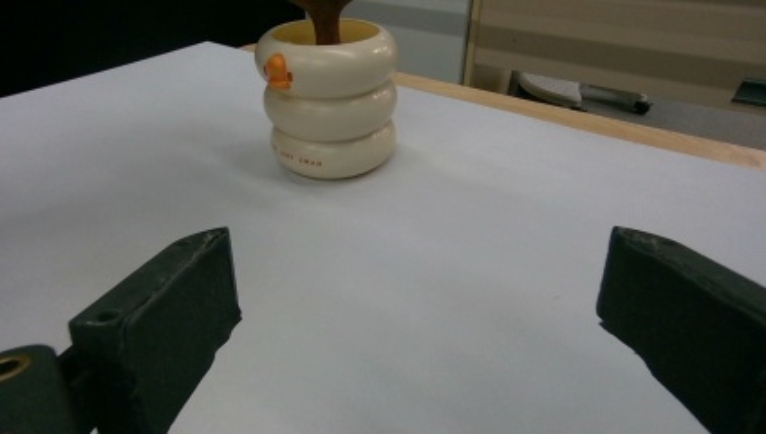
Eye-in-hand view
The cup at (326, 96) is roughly 96 mm across.
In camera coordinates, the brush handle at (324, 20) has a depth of 272 mm.
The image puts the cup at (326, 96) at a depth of 261 mm.
